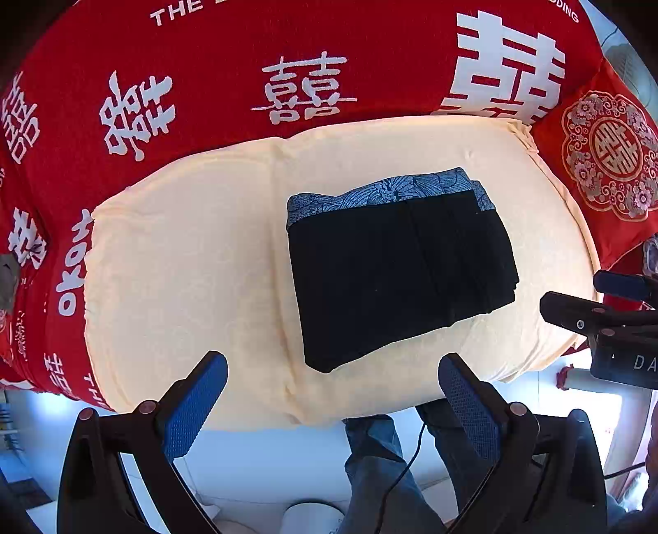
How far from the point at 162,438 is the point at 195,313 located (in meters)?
0.334

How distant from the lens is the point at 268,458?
717 millimetres

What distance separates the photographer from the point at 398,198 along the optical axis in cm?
29.7

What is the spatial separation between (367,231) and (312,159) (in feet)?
0.730

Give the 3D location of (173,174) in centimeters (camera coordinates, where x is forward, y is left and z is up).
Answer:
(42.4, 32.7, 22.2)

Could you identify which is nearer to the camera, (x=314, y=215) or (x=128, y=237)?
(x=314, y=215)

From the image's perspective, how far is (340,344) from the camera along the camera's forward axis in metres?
0.278

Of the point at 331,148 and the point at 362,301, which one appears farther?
the point at 331,148

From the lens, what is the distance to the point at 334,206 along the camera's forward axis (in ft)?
0.944

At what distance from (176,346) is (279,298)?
0.618ft

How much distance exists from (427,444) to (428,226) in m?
0.794

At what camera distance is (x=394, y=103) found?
39.0cm

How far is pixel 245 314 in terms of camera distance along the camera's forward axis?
1.163 ft

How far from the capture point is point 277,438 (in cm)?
73.3

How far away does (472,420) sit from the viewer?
75mm

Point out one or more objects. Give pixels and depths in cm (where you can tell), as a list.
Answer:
- red embroidered pillow (608, 164)
- black pants (398, 275): 28.1 cm
- cream cushion (184, 267): 37.0 cm

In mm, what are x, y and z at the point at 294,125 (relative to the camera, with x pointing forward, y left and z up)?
(427, 69, 303)

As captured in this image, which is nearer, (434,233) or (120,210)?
(434,233)
